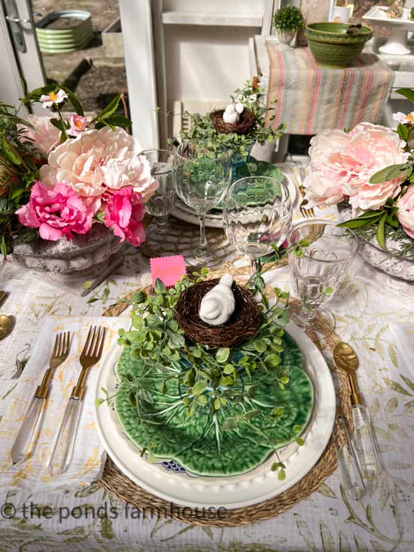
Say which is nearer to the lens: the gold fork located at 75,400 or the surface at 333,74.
gold fork located at 75,400
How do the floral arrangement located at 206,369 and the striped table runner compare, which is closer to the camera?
floral arrangement
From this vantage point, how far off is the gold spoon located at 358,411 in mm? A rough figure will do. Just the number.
713
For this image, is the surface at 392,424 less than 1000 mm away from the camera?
yes
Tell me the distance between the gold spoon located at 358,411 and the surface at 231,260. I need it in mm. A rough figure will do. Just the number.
358
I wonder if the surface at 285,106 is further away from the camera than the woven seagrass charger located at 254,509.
yes
